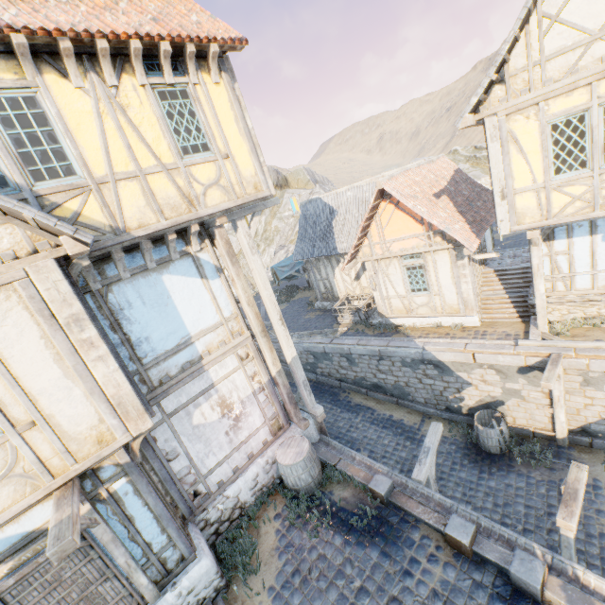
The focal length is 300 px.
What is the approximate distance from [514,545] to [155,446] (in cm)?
693

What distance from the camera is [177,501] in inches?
258

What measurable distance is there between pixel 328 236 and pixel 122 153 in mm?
12907

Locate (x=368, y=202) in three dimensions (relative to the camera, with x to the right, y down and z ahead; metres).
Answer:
(3.47, -5.27, 15.98)

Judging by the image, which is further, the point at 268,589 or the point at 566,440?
the point at 566,440

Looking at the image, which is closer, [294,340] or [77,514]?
[77,514]

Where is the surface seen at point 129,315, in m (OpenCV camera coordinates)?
(-3.37, 0.25, 5.91)

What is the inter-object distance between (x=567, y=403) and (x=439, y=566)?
7.27 meters

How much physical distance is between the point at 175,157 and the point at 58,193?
2070 millimetres

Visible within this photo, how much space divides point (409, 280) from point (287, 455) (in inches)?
337

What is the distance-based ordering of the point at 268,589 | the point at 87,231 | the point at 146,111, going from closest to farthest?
1. the point at 87,231
2. the point at 146,111
3. the point at 268,589

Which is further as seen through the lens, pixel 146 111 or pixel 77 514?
pixel 146 111

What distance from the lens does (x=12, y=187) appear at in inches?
172

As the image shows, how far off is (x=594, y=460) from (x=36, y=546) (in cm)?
1361

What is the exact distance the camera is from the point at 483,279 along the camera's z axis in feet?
41.6

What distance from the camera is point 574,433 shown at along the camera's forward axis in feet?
31.9

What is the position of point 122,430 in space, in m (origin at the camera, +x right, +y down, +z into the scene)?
(-2.89, 2.06, 4.86)

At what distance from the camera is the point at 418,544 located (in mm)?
5781

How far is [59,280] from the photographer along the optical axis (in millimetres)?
4301

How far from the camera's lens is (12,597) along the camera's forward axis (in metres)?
4.34

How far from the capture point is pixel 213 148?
631 centimetres

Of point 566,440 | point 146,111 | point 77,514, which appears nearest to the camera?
point 77,514

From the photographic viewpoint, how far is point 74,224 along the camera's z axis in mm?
4844
